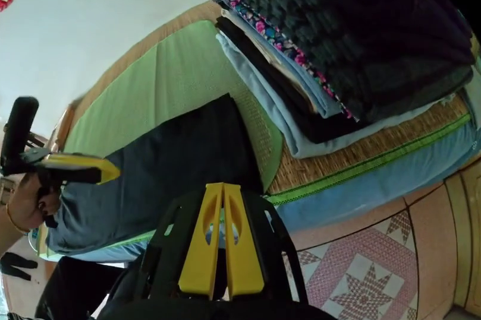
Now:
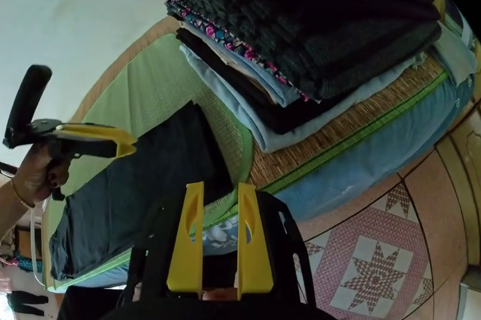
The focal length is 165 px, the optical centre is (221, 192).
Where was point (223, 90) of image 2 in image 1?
[258, 87]
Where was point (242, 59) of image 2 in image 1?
[290, 62]
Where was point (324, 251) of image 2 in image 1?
[320, 262]
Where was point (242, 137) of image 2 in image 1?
[272, 137]
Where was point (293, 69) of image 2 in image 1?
[345, 86]
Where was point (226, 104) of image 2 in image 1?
[260, 101]
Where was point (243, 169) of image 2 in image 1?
[270, 169]
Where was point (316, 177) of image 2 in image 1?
[338, 190]
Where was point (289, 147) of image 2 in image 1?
[318, 157]
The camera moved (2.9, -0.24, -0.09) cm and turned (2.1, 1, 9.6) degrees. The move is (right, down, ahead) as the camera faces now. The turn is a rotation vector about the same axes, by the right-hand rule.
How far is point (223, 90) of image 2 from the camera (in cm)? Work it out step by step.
In image 1: (258, 87)
Lens distortion: too large to triangulate
Estimated depth ≈ 27.9 cm
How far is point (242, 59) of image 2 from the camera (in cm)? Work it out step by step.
In image 1: (290, 62)
Lens distortion: too large to triangulate
Estimated depth ≈ 16.9 cm
